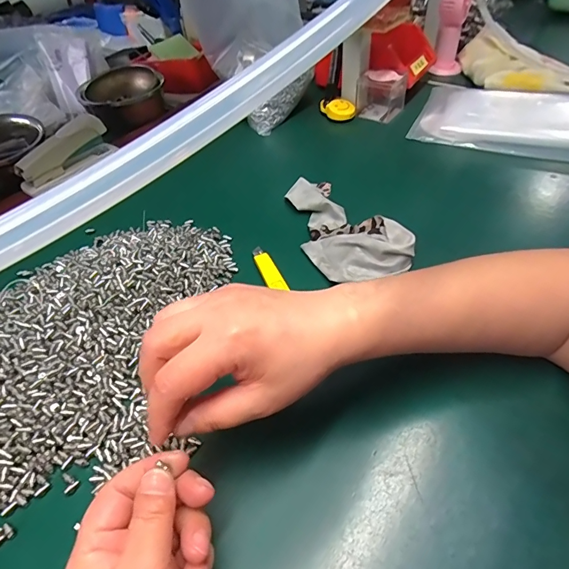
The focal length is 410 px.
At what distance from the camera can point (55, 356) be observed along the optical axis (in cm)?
32.7

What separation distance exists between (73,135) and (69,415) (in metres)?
0.357

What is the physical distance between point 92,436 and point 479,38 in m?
0.856

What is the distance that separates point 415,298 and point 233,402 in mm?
127

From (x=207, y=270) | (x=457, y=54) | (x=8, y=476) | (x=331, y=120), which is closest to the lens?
(x=8, y=476)

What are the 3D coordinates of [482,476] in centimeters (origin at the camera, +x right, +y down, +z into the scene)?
(12.7, 12.3, 26.4)

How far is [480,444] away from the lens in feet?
0.912

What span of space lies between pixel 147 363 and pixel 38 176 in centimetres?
38.2

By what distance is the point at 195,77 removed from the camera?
0.671 meters

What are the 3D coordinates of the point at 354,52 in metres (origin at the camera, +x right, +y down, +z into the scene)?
(0.101, -0.335, 0.596)

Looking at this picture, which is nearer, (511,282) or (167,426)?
(167,426)

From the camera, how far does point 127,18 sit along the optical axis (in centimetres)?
86.1

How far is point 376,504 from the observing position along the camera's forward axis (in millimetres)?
258

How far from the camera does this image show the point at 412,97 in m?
0.665

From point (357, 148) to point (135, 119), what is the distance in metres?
0.336

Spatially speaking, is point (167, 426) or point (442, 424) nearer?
point (167, 426)

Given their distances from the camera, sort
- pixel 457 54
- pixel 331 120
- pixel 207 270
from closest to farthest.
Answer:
pixel 207 270
pixel 331 120
pixel 457 54

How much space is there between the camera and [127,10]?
865mm

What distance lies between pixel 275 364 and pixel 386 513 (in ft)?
0.401

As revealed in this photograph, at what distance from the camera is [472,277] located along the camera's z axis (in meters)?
0.280

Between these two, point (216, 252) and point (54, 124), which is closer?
point (216, 252)

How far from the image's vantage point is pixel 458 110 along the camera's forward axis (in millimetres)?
594

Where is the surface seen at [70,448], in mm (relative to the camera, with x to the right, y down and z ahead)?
(-151, 115, 292)
